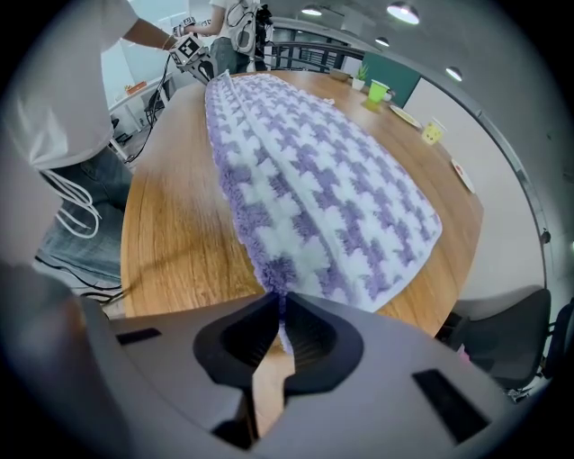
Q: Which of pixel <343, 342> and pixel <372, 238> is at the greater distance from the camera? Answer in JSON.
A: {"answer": "pixel <372, 238>"}
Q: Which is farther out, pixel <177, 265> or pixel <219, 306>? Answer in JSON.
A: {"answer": "pixel <177, 265>"}
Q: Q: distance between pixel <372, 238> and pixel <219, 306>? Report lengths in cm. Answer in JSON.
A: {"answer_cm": 15.6}
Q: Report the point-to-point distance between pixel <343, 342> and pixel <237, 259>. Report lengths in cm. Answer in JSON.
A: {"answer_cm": 10.6}
